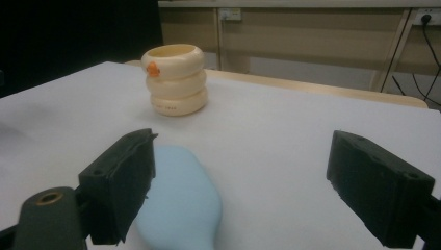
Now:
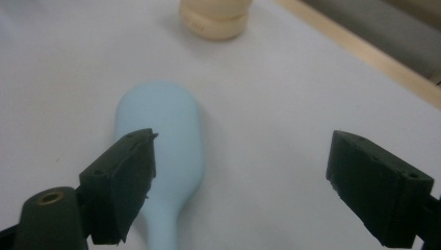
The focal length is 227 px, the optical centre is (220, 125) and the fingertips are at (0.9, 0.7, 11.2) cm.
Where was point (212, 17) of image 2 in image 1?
[179, 97]
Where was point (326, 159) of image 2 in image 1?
[325, 161]
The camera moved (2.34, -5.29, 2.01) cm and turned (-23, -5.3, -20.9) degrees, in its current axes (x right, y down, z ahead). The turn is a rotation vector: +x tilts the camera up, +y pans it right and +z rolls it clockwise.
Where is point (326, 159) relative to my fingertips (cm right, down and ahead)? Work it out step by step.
Match in image 1: (325, 161)
Lens distortion: small
Corrected for the turn = (325, 161) rotated by (23, 5.3, 20.9) degrees = (346, 111)
Shift in y = 111 - 159 = -48 px
Pixels from centre = 111 - 125 = -14 px
Depth = (focal length × move down - pixels from centre × move ahead) / shift = (227 × (-5.29) - (-14) × 2.01) / (-48) = (-1200.83 - (-28.14)) / (-48) = -1172.69 / (-48) = 24.4 cm
Right of the camera ≈ 11.5 cm
Down from the camera ≈ 3.8 cm
Offset = (right, down, depth) - fingertips = (11.5, 3.8, 24.4) - (0.9, 0.7, 11.2) = (10.6, 3.1, 13.2) cm
If I closed now, would that point be between the fingertips? no
